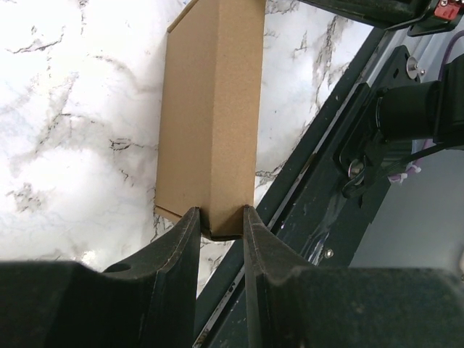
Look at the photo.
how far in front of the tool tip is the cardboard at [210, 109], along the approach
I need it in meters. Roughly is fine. 0.03 meters from the fingertips.
